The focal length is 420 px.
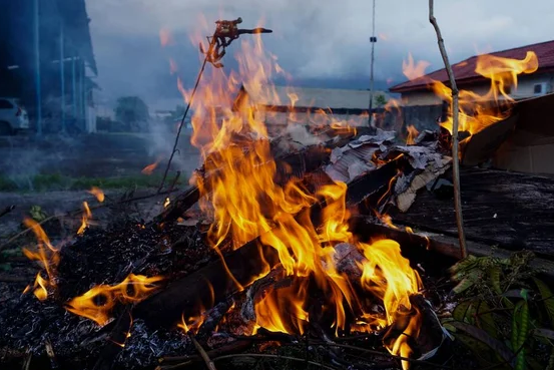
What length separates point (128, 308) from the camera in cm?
284

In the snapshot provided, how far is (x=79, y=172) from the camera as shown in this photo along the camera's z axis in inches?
512

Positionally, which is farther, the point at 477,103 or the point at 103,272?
the point at 477,103

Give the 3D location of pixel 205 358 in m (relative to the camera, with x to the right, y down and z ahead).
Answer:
(-0.42, 1.03, 2.47)

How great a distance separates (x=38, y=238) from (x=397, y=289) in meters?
5.00

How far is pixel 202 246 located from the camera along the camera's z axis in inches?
141

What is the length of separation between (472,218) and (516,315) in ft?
4.45

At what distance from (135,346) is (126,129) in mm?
43009

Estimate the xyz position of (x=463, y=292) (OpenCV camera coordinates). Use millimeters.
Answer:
(1273, 732, 2886)

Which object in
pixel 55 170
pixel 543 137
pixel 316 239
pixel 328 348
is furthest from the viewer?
pixel 55 170

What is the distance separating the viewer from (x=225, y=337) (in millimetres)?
2868

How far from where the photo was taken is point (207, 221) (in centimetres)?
421

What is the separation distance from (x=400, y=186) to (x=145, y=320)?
2448 mm

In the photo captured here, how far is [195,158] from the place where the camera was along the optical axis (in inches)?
671

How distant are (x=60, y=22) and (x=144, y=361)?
2444 centimetres

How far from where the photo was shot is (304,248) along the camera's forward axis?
3.33m

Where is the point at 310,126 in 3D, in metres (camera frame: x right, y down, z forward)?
(0.39, -0.69, 5.00)

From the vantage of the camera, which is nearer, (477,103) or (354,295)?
(354,295)

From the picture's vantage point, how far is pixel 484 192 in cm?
388

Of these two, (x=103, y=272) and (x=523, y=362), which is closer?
(x=523, y=362)

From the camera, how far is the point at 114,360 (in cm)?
267

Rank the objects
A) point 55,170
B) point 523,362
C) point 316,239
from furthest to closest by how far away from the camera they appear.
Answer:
point 55,170, point 316,239, point 523,362

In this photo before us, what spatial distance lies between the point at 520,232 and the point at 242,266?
85.2 inches
